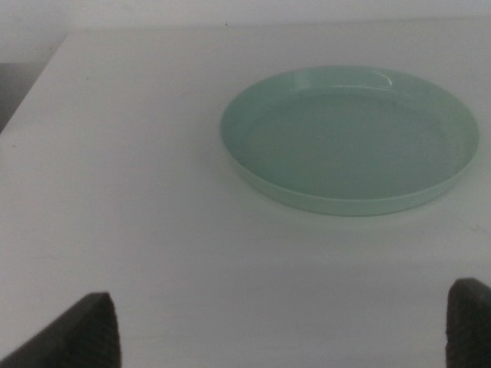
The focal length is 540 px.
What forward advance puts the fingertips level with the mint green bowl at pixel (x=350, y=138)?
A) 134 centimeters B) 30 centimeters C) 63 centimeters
B
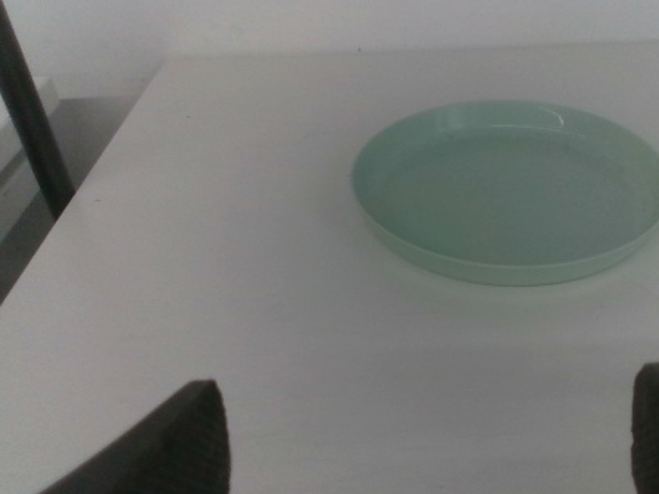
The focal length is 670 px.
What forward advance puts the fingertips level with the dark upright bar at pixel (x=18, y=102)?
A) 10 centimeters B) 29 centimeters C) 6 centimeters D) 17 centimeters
B
